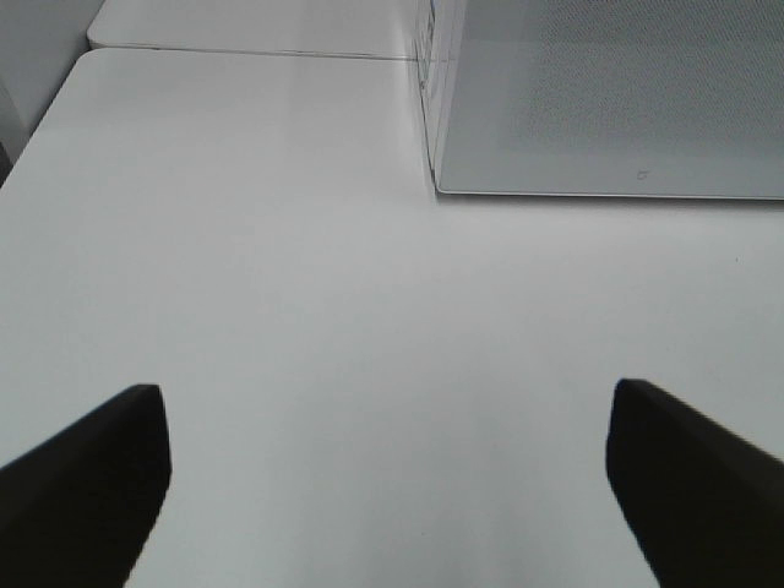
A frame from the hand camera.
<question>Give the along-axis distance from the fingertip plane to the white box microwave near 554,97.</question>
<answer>Estimated 14.3 in.</answer>
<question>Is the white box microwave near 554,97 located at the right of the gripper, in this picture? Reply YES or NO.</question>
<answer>YES</answer>
